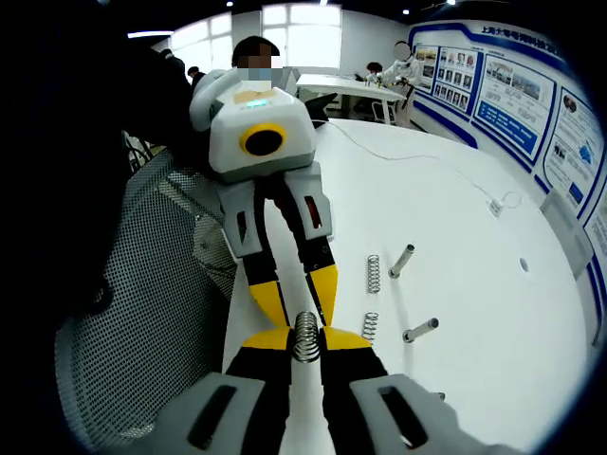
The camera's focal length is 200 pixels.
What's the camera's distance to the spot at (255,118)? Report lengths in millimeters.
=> 93 millimeters.
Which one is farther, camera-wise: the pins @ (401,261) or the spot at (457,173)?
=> The spot at (457,173).
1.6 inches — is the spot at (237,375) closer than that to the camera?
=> No.
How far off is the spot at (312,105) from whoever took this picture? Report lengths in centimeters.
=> 50.3 centimeters.
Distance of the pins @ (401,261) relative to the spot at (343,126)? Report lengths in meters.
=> 0.577 meters.
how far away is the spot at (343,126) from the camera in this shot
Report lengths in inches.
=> 24.7 inches.
